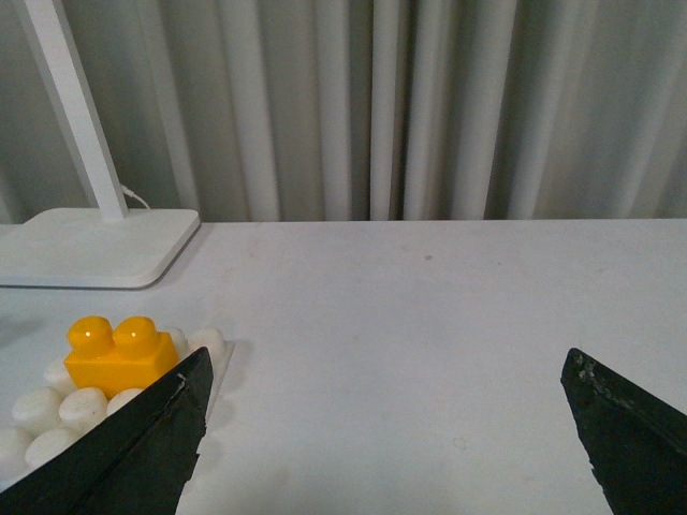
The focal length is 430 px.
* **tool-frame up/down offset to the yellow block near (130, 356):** down 4.3 in
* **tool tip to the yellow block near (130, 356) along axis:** 4.7 in
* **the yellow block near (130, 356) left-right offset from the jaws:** left 5.5 in
